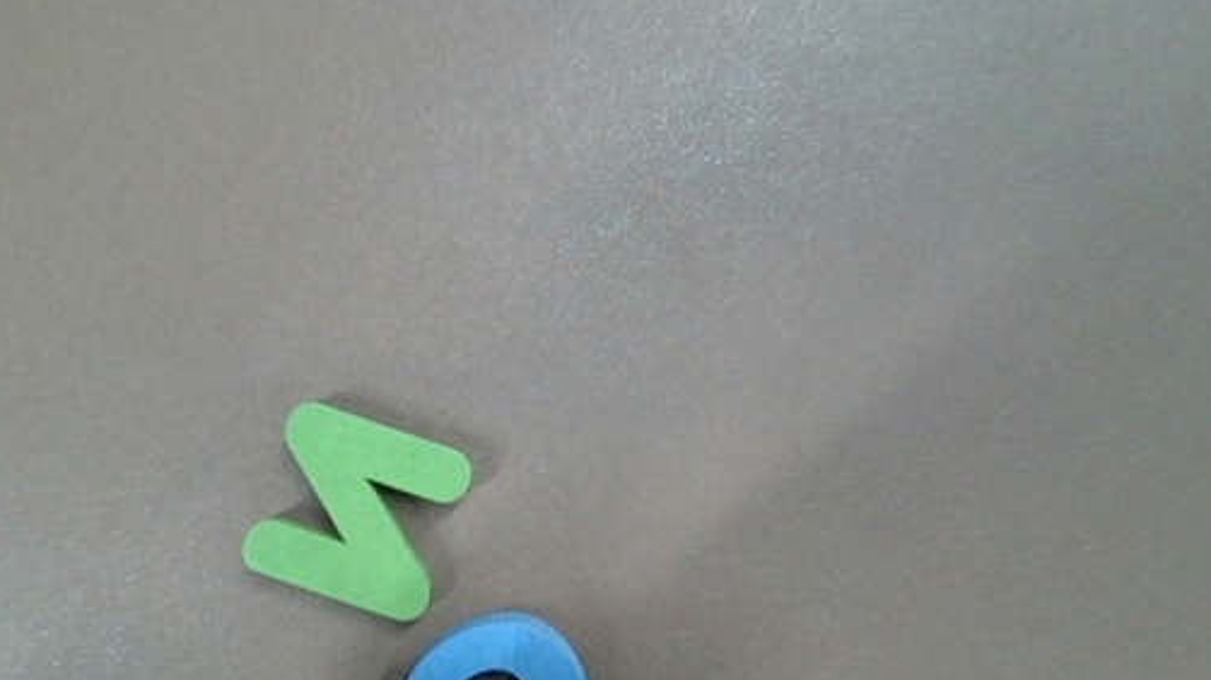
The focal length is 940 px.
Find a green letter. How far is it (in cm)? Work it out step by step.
Position in the image: (365, 565)
Endpoints: (328, 594), (386, 428)
Apparent size = √((386 − 328)² + (594 − 428)²) = 176 px
Physical size ≈ 2.9 cm
Distance from the camera = focal length × physical size / apparent size = 940 × 2.9 / 176 = 15.5 cm
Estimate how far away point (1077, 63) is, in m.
0.17
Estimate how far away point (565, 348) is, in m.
0.17
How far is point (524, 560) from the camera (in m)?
0.16
